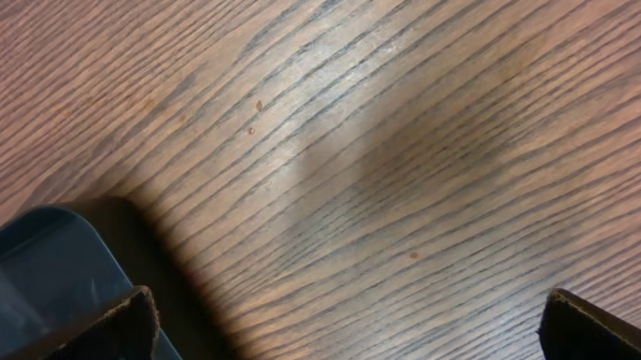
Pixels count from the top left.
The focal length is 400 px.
Q: Given the surface at (8, 304) and the surface at (404, 26), return the one closer to the camera.
a) the surface at (8, 304) b) the surface at (404, 26)
A: b
Q: What is the distance between the camera and the surface at (334, 310)?
a) 0.232 m b) 0.359 m
A: a
Q: Between the surface at (55, 165) and the surface at (636, 164), which is at greater depth?
a) the surface at (636, 164) b) the surface at (55, 165)
A: b
Q: Depth-wise, which is further back, the surface at (102, 261) or the surface at (420, 181)?
a) the surface at (102, 261) b) the surface at (420, 181)
A: a
Q: What's the as-the-crow-flies distance from the surface at (404, 26) to the surface at (55, 165)?
a) 0.208 m b) 0.441 m
A: a
Q: From the surface at (8, 304), how far is the surface at (102, 261)?
a) 0.020 m b) 0.072 m c) 0.137 m d) 0.038 m
A: b
